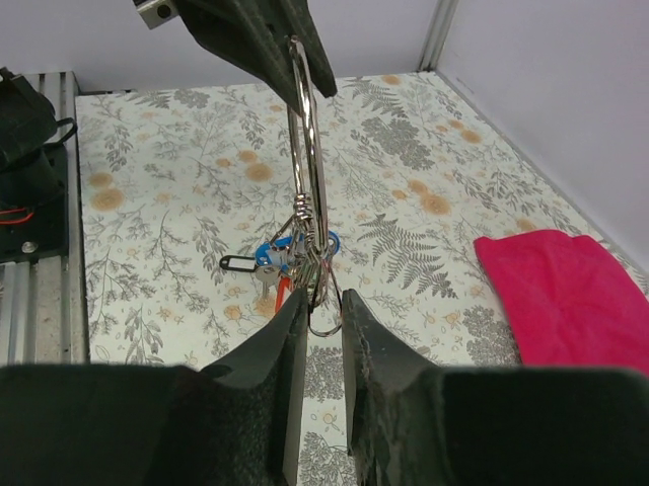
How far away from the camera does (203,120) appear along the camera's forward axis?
63.9 cm

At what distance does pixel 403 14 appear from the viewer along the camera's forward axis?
81.7 centimetres

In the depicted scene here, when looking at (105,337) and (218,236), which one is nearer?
(105,337)

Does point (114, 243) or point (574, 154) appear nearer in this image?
point (114, 243)

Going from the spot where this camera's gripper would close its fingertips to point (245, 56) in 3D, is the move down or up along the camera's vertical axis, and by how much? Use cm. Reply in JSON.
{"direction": "up", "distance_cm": 9.9}

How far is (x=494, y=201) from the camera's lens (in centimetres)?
61.7

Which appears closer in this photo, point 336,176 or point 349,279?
point 349,279

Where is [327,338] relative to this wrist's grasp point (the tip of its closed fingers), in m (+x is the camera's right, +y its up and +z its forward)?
(0.000, -0.080, 0.279)

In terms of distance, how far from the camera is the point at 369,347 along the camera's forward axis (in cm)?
9.0

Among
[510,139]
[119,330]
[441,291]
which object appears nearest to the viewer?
[119,330]

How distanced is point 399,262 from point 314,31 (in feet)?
1.30

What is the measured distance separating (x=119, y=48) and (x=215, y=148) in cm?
27.7

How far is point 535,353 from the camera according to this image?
43.3cm

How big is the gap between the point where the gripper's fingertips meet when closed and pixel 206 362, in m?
0.29

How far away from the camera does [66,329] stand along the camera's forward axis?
392mm

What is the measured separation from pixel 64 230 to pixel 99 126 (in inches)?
8.62

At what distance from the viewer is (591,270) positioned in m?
0.51

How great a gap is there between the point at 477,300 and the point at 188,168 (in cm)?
42.9

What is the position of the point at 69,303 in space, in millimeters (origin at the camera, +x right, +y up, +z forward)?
(-270, -58, 411)

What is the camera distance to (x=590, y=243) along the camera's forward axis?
545 mm

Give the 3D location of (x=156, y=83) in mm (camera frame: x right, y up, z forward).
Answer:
(-322, 309, 740)

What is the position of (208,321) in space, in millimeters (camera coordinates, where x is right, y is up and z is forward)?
(-127, -78, 421)

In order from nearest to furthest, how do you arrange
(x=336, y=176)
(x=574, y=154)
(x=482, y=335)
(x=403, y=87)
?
(x=482, y=335) → (x=336, y=176) → (x=574, y=154) → (x=403, y=87)

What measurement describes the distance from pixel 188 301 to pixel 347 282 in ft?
0.60

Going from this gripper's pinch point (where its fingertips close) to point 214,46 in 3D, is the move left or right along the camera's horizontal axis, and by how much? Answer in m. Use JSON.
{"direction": "left", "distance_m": 0.049}

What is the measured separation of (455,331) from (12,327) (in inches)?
18.23

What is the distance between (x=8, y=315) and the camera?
1.283ft
